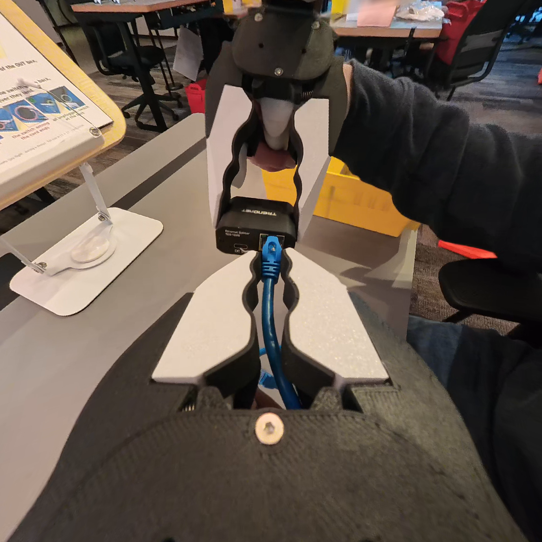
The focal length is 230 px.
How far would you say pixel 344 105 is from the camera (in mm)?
162

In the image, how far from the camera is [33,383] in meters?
0.290

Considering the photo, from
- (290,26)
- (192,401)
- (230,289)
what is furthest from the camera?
(290,26)

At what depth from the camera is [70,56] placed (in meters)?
2.326

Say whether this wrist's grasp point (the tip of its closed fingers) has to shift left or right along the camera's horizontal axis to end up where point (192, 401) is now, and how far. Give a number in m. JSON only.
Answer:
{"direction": "left", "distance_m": 0.021}

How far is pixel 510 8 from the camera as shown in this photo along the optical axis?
1.498m

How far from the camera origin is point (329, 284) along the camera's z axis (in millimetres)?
98

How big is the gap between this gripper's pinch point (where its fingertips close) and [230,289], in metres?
0.054

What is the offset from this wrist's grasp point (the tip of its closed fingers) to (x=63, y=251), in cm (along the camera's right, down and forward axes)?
(-38.1, -2.5, 27.5)

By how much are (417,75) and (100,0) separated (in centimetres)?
277.8

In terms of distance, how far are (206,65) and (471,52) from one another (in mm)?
2616

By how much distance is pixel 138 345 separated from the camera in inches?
2.83

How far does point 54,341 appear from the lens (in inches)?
12.65

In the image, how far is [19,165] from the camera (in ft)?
0.851

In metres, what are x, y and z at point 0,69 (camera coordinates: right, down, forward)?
(-0.333, -0.248, 0.280)

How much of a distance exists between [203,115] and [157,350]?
3.087 ft

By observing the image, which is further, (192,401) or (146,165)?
(146,165)

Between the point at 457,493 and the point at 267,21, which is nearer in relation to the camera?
the point at 457,493

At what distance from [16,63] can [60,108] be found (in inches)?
2.44

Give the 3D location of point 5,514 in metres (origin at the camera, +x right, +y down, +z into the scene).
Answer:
(-0.256, 0.235, 0.220)

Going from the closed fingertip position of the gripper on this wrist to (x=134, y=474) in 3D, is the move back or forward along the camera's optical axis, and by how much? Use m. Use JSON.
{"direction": "back", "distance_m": 0.100}

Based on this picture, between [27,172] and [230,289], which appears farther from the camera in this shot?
[27,172]

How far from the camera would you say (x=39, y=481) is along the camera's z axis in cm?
23.3

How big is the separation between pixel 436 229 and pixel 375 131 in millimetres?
149

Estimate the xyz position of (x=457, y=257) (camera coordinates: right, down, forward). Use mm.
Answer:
(1034, -75, 1263)

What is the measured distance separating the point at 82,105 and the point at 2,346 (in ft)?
1.182

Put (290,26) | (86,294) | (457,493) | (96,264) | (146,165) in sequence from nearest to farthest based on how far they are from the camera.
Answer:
(457,493) → (290,26) → (86,294) → (96,264) → (146,165)
